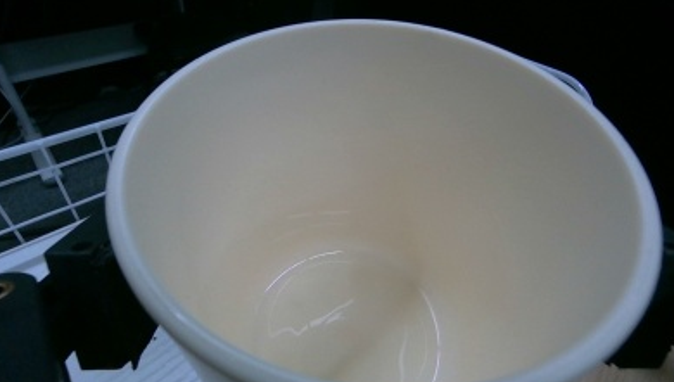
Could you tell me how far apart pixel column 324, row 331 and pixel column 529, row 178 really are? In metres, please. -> about 0.08 m
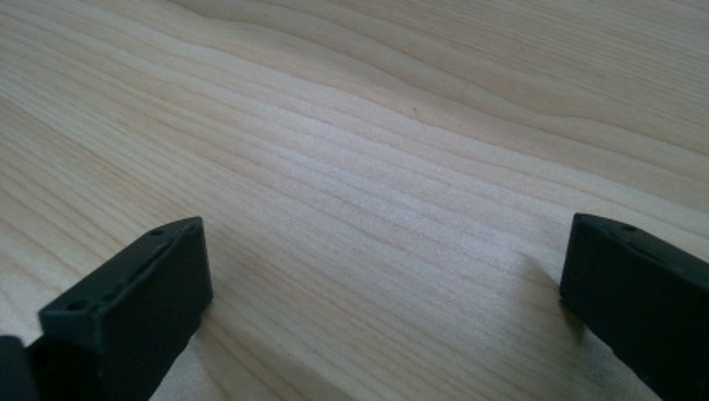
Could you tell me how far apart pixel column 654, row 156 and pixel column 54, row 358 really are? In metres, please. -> about 0.16 m
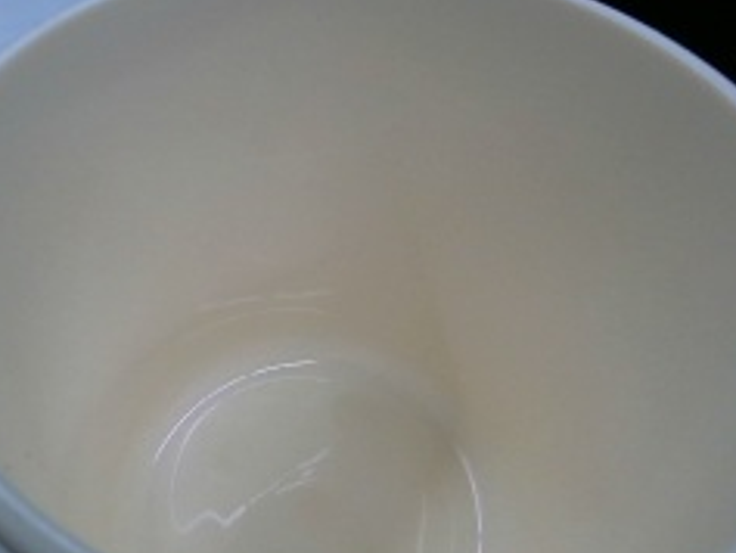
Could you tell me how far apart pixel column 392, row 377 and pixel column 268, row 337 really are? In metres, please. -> about 0.03 m
